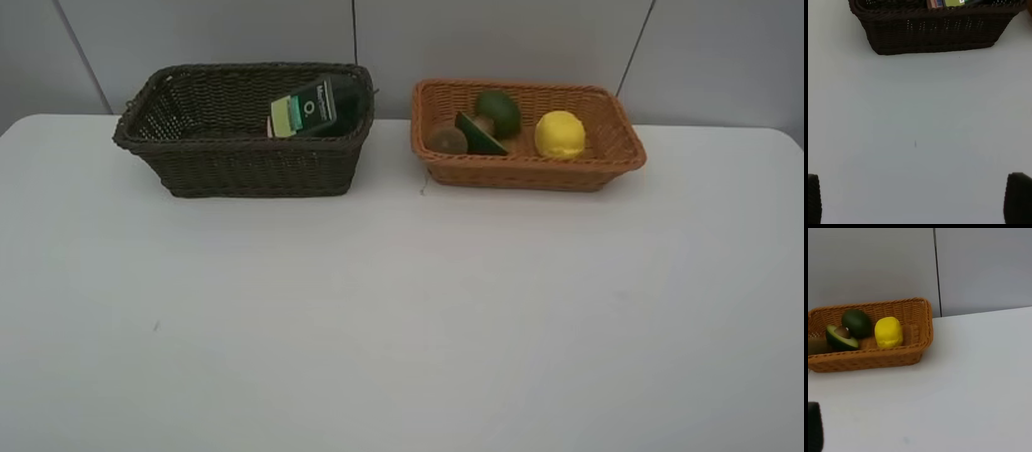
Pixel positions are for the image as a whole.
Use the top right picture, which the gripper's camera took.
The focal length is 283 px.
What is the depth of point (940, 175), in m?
0.386
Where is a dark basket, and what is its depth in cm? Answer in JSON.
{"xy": [935, 32], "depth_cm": 48.5}
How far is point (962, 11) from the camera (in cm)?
44.3
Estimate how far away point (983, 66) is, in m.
0.505
